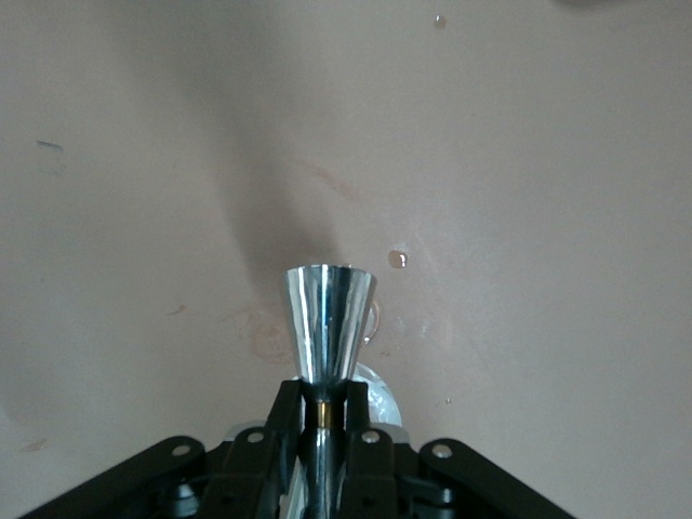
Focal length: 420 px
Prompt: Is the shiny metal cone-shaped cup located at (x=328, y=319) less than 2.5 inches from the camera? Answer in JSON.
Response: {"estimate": false}

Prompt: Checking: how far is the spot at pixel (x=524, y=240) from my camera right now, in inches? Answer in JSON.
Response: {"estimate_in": 13.6}

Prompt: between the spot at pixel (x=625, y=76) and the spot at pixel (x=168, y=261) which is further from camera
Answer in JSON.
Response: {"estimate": "spot at pixel (x=168, y=261)"}

